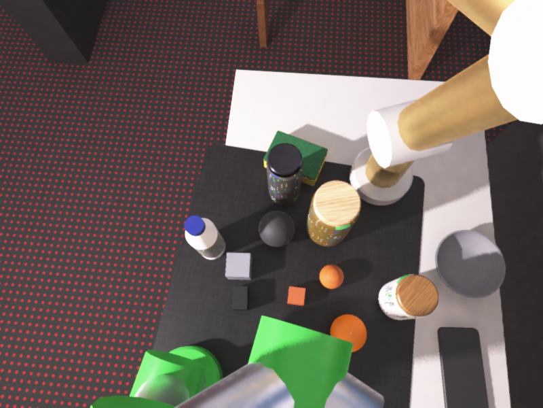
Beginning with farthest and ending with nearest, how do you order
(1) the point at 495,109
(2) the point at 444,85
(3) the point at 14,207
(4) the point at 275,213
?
(3) the point at 14,207 → (4) the point at 275,213 → (2) the point at 444,85 → (1) the point at 495,109

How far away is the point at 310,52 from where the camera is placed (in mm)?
1848

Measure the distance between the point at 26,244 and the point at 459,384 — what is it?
165.0 centimetres

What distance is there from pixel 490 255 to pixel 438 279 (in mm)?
103

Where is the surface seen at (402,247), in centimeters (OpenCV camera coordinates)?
(24.8, 8.3, 71.4)

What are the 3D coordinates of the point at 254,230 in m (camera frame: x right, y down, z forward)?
(-0.034, 0.051, 0.733)

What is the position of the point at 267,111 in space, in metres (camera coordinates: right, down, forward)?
(-0.008, -0.199, 0.816)

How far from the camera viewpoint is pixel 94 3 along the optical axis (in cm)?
186.9

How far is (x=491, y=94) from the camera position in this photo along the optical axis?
334 millimetres

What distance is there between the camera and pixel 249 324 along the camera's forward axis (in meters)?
0.678

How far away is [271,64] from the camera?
183.2cm

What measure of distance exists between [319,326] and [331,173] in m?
0.298

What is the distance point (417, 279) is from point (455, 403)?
0.231 m

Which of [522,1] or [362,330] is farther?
[362,330]

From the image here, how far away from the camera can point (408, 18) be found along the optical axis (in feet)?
6.067

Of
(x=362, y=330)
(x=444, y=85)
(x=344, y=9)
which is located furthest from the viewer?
(x=344, y=9)

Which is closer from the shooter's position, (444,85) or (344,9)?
(444,85)

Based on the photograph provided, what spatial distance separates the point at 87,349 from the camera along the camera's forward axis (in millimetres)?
1445

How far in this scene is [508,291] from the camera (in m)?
0.930

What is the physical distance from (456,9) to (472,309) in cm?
118.9

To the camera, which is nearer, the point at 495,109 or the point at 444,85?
the point at 495,109

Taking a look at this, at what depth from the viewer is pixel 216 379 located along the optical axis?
619 millimetres

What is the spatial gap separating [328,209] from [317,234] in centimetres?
9.2
